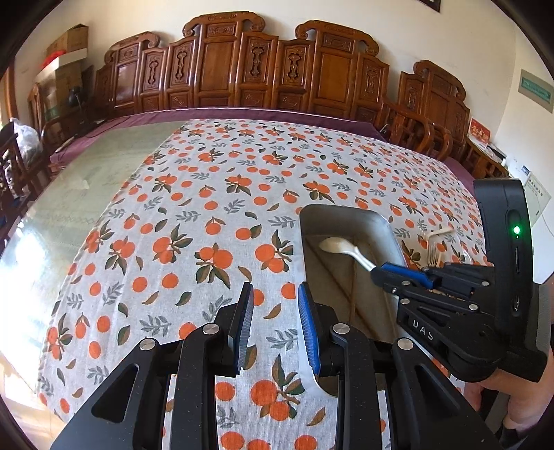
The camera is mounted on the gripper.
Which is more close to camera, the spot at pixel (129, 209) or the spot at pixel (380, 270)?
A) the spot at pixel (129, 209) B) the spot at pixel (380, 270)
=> B)
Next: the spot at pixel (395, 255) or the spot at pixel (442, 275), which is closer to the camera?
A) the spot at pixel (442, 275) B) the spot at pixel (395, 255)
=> A)
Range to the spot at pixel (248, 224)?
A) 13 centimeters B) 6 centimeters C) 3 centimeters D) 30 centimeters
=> D)
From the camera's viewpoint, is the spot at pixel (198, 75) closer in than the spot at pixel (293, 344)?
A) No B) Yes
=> A)
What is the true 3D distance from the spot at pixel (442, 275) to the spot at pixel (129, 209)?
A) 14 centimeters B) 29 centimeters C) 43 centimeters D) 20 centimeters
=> C)
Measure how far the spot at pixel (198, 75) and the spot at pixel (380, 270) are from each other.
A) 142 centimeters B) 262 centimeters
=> A)
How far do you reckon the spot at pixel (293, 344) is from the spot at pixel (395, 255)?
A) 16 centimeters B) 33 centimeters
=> A)
